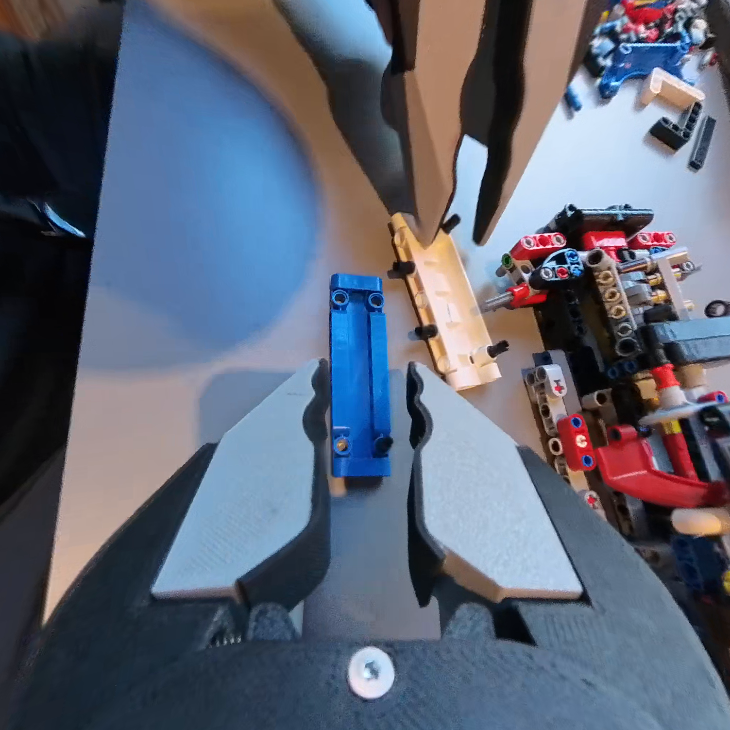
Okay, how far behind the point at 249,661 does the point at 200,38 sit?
17.0cm.
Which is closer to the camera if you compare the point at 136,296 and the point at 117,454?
The point at 117,454.
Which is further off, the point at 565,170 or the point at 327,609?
The point at 565,170.
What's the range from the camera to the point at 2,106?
22.7cm.
